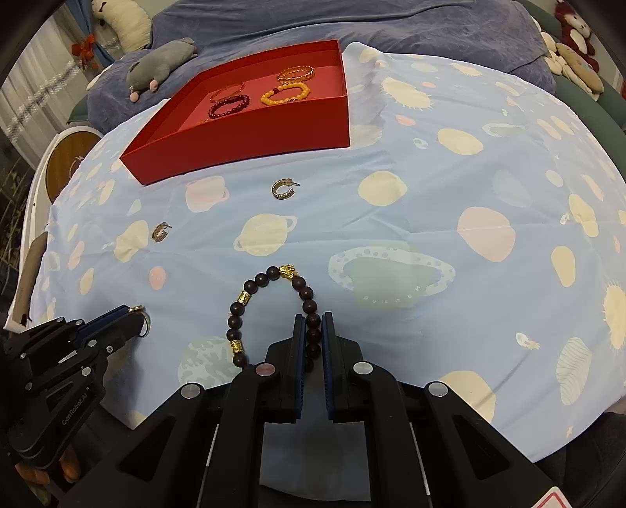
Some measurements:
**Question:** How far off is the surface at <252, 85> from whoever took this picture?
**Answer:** It's roughly 296 mm from the lens.

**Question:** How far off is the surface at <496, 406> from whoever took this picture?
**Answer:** It's roughly 87 mm from the lens.

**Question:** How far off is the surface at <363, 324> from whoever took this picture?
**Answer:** It's roughly 124 mm from the lens.

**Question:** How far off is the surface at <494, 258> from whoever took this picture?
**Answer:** It's roughly 125 mm from the lens.

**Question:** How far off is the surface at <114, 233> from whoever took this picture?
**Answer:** It's roughly 201 mm from the lens.

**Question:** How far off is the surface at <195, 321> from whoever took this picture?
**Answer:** It's roughly 141 mm from the lens.

